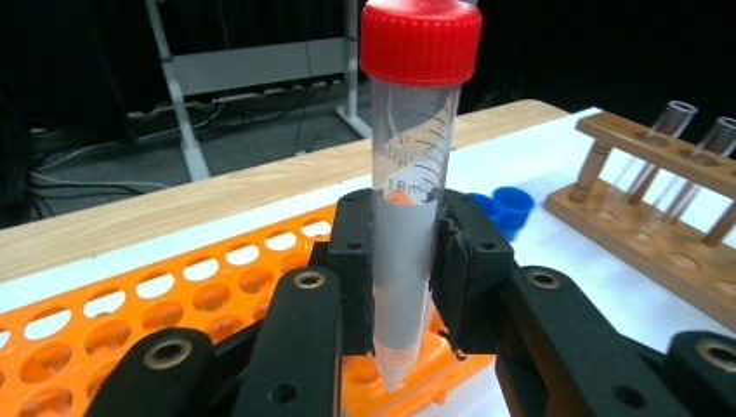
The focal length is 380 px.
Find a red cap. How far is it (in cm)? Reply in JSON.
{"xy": [420, 33], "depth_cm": 5.7}
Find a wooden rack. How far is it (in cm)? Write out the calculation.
Position in the image: (686, 258)
Edge pixels: (631, 265), (705, 151)
Apparent size = √((705 − 631)² + (265 − 151)²) = 136 px
Real size ≈ 9.0 cm
Distance from the camera = focal length × real size / apparent size = 380 × 9.0 / 136 = 25.1 cm
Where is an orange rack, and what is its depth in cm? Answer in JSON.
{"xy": [203, 291], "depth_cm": 18.9}
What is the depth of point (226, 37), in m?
1.654
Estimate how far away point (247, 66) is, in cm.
151.3
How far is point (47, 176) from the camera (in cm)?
142.3
